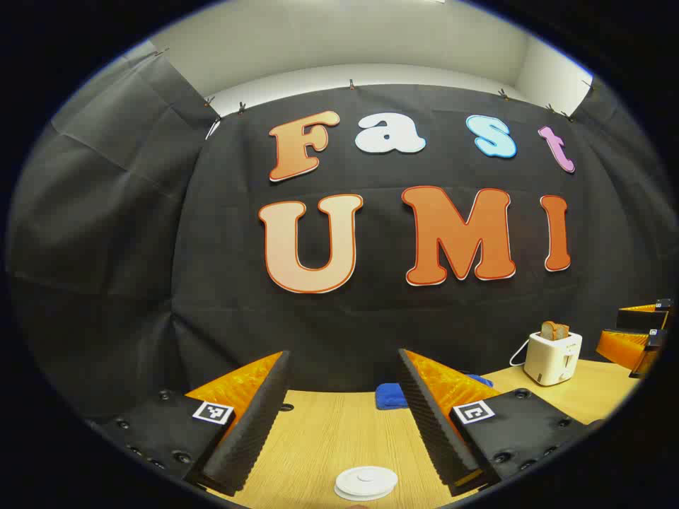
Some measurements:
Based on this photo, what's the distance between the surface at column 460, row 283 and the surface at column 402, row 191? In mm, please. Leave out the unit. 354
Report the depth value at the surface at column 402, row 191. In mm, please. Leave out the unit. 646
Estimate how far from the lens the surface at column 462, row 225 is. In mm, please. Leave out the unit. 589
